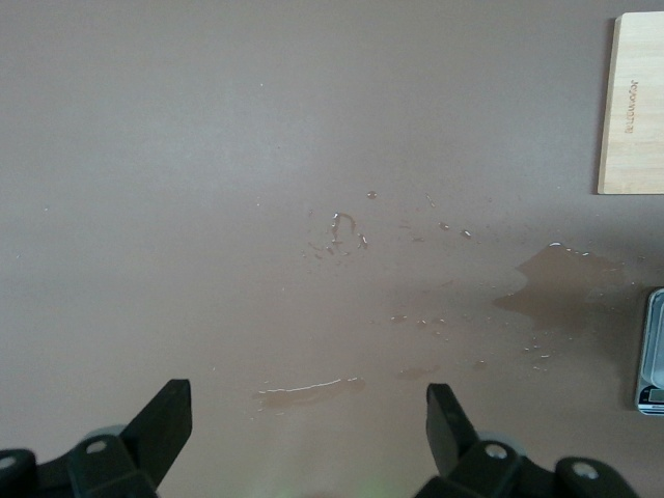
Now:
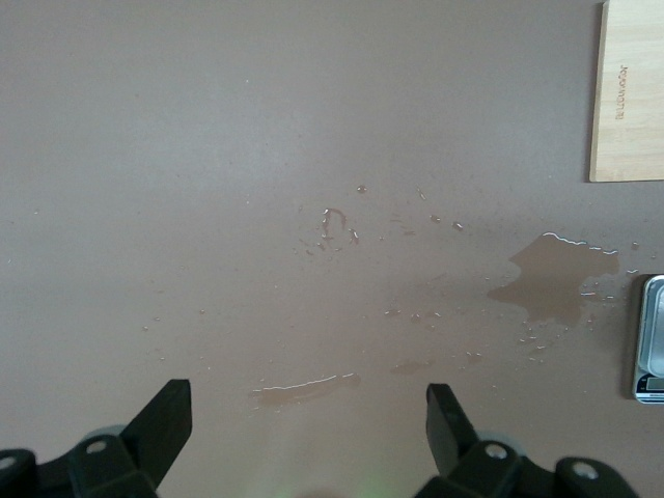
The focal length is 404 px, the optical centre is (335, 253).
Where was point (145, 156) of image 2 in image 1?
[158, 156]
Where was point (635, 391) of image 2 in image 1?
[637, 402]
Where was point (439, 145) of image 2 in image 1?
[450, 154]
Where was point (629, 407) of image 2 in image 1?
[631, 418]
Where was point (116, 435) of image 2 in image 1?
on the gripper
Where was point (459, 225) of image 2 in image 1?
[467, 233]
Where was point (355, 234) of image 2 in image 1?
[364, 240]
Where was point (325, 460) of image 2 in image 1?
[327, 463]
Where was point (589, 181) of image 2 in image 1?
[597, 193]
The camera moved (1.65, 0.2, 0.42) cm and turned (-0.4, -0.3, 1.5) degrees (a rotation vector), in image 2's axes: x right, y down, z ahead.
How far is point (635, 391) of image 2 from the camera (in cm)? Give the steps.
Match in image 1: (637, 402)
Lens distortion: small
Corrected for the turn = (637, 402) rotated by (0.4, 0.3, -1.5) degrees = (643, 391)
Shift in x = 643 - 635 = 8 px, too small to triangulate
Depth ≈ 61.3 cm
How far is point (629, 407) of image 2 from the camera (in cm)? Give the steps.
Match in image 1: (631, 418)
Lens distortion: small
Corrected for the turn = (631, 418) rotated by (0.4, 0.3, -1.5) degrees = (638, 408)
Shift in x = 638 - 629 = 9 px, too small to triangulate
Depth ≈ 63.8 cm
